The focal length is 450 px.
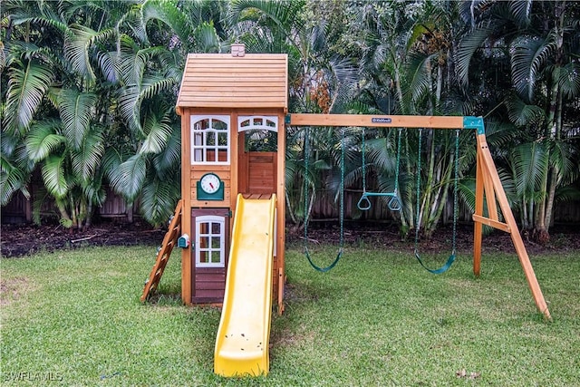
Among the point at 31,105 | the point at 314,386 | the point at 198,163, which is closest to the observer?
the point at 314,386

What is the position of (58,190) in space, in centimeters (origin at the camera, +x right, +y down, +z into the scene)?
(-381, -4, 741)

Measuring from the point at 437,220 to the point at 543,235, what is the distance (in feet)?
5.88

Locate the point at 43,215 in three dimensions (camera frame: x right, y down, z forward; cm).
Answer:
(-490, 43, 896)

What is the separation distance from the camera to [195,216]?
4.92 m

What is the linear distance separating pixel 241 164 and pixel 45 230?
5257 millimetres

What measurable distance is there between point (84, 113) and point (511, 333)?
6973mm

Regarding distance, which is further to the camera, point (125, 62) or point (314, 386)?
point (125, 62)

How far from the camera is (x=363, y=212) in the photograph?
943 centimetres

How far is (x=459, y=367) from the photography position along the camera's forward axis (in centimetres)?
348

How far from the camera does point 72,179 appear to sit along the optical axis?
780 cm

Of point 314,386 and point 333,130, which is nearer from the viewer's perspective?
point 314,386

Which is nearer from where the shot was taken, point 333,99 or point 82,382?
point 82,382

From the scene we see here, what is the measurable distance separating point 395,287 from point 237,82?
10.3 ft

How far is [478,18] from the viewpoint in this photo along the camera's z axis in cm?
733

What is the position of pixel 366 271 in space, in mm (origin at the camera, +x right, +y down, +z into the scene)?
(1095, 1115, 6438)

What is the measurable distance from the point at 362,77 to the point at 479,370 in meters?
5.77

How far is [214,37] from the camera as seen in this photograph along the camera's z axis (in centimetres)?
750

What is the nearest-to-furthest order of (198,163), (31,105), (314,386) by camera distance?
(314,386)
(198,163)
(31,105)

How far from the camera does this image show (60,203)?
8.07 m

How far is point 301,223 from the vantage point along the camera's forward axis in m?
8.90

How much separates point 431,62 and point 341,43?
5.51ft

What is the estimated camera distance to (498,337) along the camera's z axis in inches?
160
